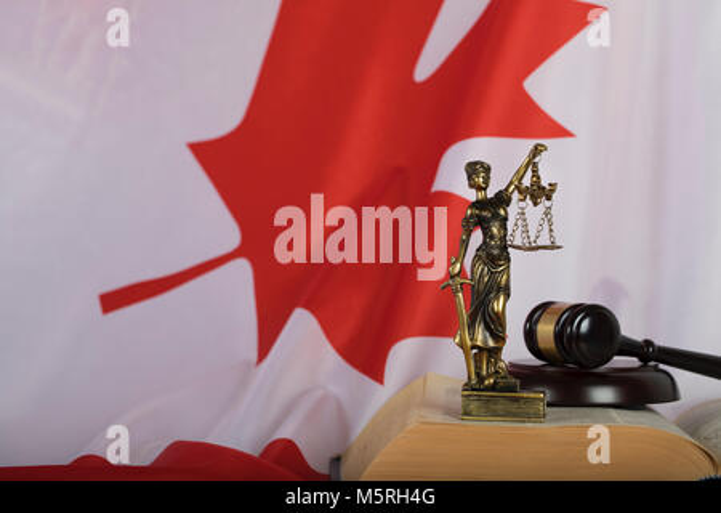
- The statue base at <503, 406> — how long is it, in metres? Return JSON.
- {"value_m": 0.05}
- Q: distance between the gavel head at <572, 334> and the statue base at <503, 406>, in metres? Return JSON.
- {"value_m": 0.08}
